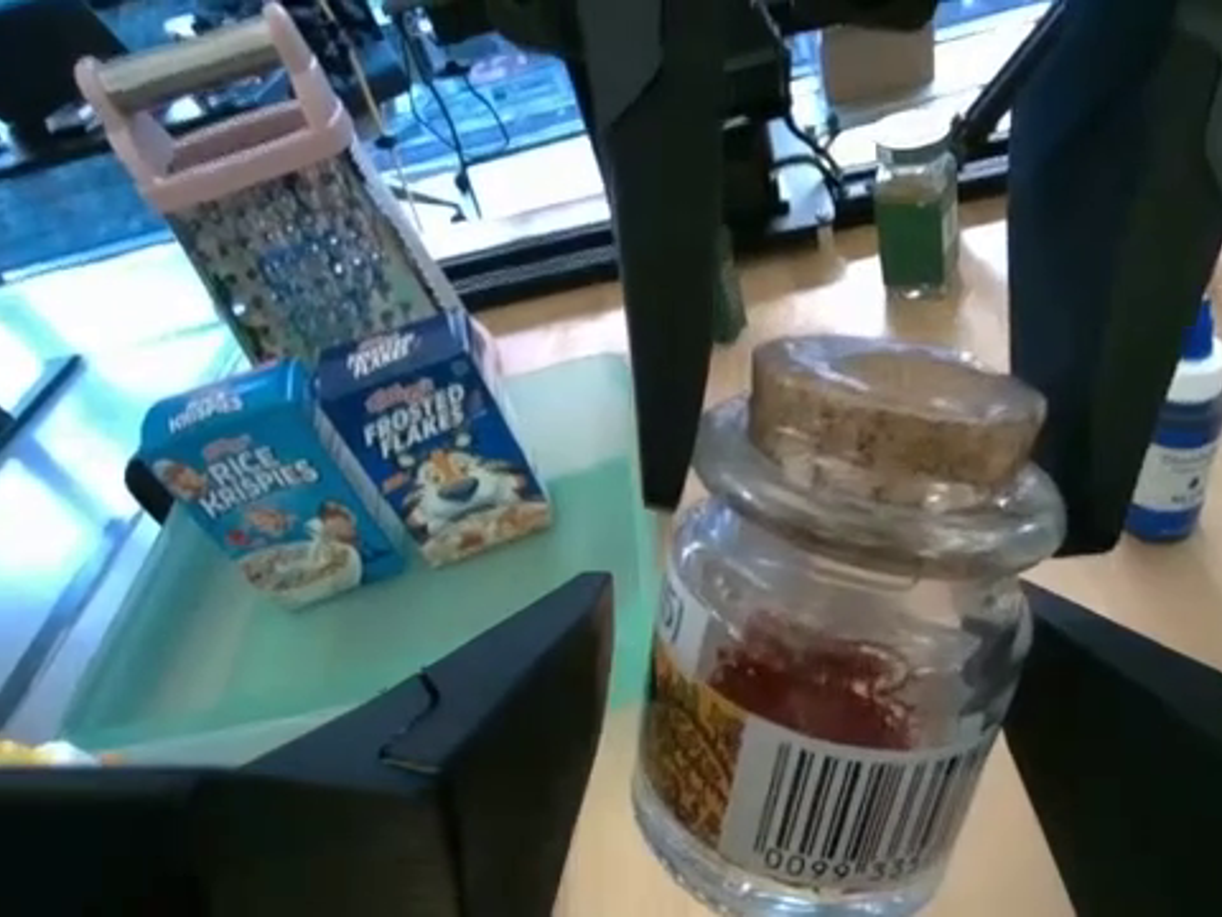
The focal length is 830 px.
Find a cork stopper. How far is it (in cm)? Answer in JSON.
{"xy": [902, 429], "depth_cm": 7.1}
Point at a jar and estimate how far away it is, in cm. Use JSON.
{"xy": [841, 645], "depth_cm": 7.4}
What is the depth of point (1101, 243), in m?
0.088
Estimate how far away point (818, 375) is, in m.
0.076
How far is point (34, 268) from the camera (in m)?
3.317
